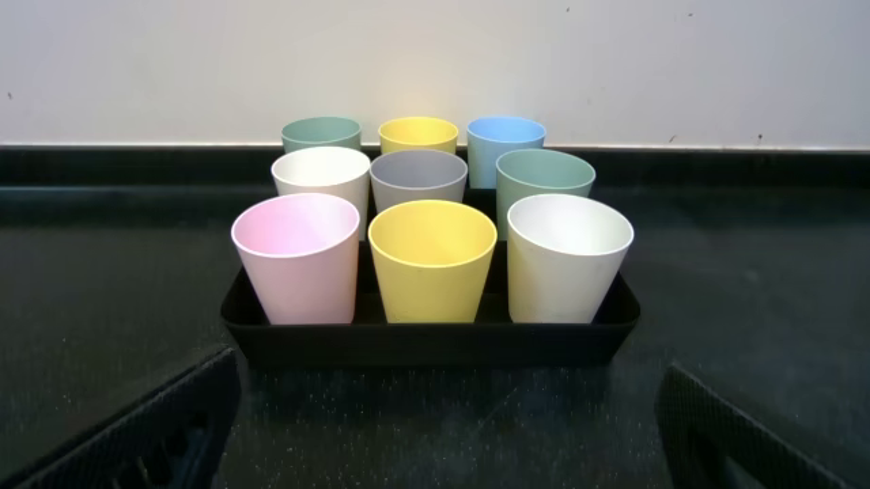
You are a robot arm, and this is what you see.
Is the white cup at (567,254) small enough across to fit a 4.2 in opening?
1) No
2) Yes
2
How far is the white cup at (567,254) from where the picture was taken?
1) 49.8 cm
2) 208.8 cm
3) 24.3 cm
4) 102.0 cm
3
